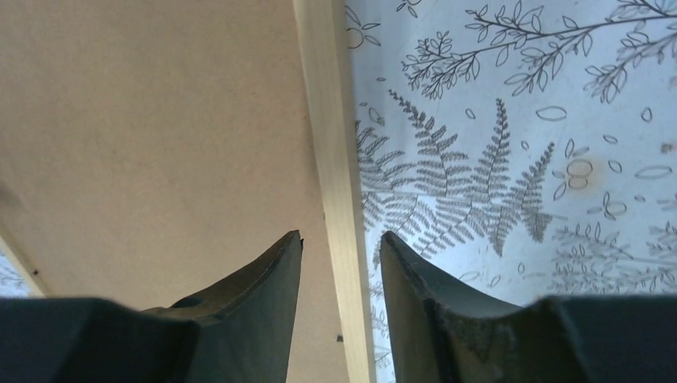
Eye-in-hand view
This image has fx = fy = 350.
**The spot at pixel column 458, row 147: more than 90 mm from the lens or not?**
yes

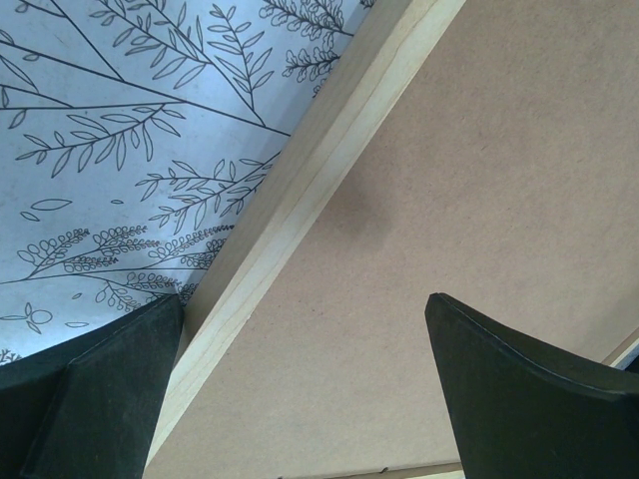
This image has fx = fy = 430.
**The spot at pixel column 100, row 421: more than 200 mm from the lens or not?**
no

